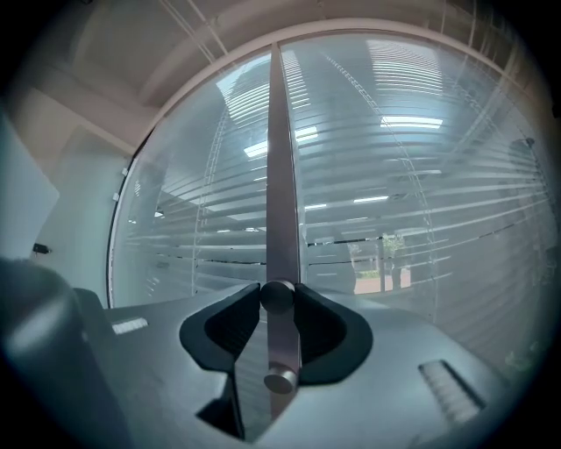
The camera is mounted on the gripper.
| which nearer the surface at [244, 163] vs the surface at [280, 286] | surface at [280, 286] |
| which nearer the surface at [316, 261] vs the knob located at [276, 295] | knob located at [276, 295] |
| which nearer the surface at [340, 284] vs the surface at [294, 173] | surface at [340, 284] |
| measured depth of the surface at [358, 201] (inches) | 5.0 |
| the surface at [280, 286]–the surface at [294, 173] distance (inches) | 4.6 |
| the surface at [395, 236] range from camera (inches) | 4.2 |
